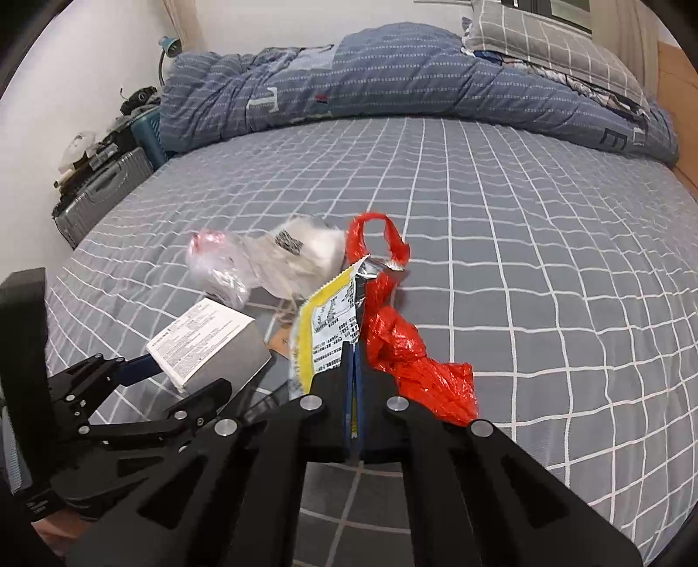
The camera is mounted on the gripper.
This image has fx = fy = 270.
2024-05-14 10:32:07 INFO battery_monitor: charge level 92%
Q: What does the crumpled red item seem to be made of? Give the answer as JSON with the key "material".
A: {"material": "plastic"}
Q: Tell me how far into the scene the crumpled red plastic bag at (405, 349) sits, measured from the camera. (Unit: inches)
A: 6.2 inches
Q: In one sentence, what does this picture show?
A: A black gripper reaches over a bed with a grey checked sheet, where a small white box, a yellow and white packet, clear plastic packaging and a crumpled red plastic bag lie, with a bunched-up blue-grey quilt and a pillow behind.
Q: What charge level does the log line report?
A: 92%
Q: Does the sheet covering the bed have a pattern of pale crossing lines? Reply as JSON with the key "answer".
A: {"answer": "yes"}
